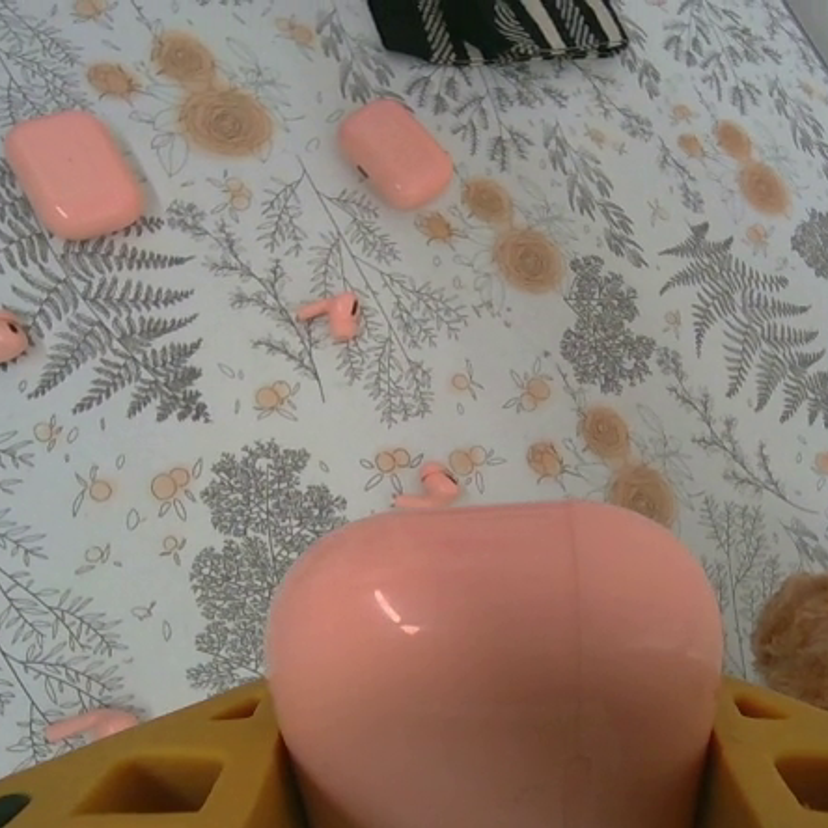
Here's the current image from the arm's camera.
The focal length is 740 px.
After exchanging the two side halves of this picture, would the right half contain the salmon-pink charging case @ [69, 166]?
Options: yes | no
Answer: yes
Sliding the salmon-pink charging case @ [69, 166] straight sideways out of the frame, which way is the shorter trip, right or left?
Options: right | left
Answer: left
